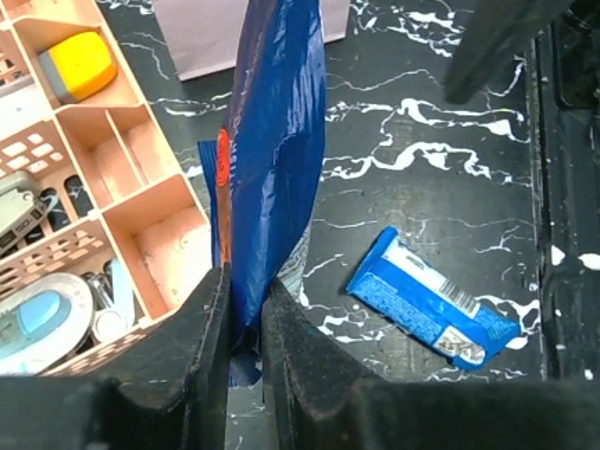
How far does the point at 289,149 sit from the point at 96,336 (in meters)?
0.317

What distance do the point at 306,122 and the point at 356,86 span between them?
36.5 centimetres

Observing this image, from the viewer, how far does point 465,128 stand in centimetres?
47.2

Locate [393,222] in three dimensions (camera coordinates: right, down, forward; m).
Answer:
(0.075, -0.002, 0.452)

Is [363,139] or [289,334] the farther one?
[363,139]

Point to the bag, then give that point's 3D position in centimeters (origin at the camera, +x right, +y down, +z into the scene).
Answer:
(277,106), at (-0.5, -2.8, 12.7)

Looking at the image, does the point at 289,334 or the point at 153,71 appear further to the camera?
the point at 153,71

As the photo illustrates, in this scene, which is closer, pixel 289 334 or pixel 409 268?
pixel 289 334

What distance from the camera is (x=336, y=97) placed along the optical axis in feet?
1.544

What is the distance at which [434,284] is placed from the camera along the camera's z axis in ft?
1.375

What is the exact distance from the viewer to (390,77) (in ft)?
1.566

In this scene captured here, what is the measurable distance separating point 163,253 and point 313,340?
354 millimetres

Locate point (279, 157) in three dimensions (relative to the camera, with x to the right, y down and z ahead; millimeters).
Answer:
(-5, -15, 123)

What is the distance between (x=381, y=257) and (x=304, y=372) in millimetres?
356

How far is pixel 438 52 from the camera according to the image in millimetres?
485

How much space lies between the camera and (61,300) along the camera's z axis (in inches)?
15.00

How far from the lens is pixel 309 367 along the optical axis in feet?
0.276

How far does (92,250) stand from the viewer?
412mm
